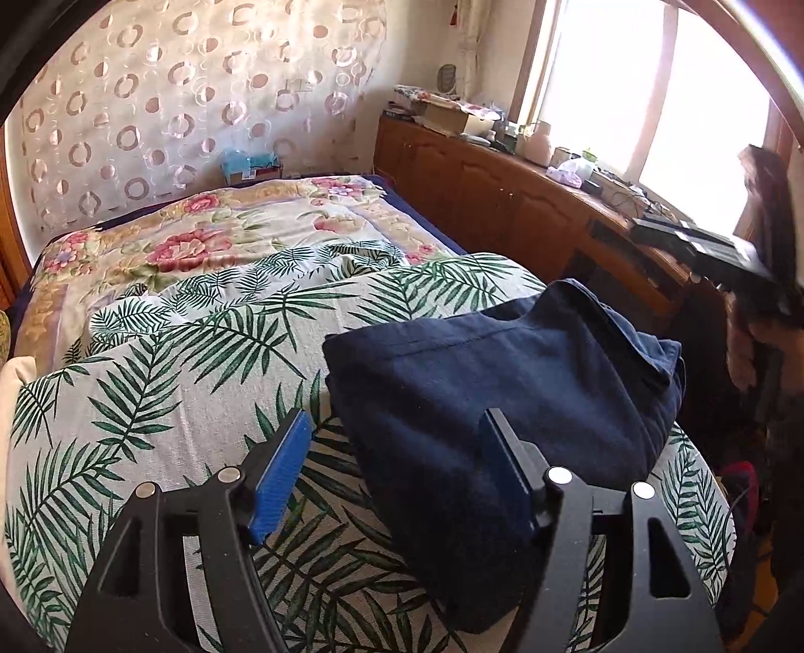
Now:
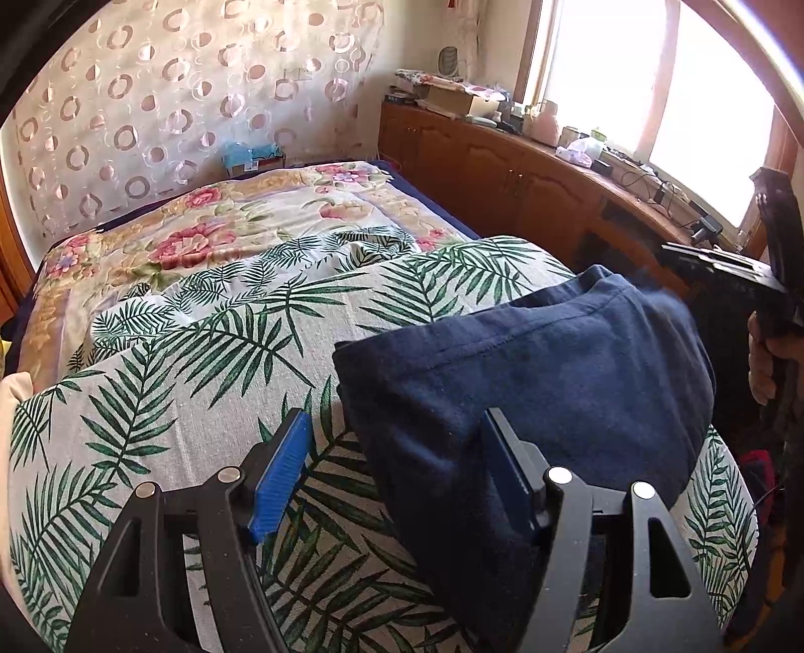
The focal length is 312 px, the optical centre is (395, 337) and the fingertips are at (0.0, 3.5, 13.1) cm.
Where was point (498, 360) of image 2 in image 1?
[467, 356]
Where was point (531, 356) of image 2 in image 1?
[499, 355]
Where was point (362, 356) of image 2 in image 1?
[347, 346]
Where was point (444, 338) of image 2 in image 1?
[418, 333]
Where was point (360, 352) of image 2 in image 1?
[346, 342]
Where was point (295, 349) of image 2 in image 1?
[289, 346]
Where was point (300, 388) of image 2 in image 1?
[293, 379]
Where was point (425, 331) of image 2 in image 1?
[401, 327]
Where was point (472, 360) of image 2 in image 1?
[443, 353]
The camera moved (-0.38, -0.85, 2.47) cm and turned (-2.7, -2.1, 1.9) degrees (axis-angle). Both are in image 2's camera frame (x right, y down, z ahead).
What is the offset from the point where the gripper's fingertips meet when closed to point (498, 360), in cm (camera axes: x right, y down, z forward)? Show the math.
In image 1: (467, 356)
Lens distortion: too large to triangulate
Depth by eye ≈ 13.8 cm
Right of the camera ≈ 4.8 cm
Down from the camera ≈ 1.1 cm
Offset = (right, down, depth) − fingertips = (4.8, 1.1, 13.8) − (0.0, 3.5, 13.1) = (4.8, -2.4, 0.7) cm
Between the fingers? no
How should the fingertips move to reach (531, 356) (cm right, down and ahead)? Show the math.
In image 1: (499, 355)
Lens distortion: too large to triangulate
Depth by eye ≈ 14.1 cm
Right of the camera ≈ 6.7 cm
Down from the camera ≈ 0.9 cm
Offset = (right, down, depth) − fingertips = (6.7, 0.9, 14.1) − (0.0, 3.5, 13.1) = (6.7, -2.6, 1.0) cm
Between the fingers? no
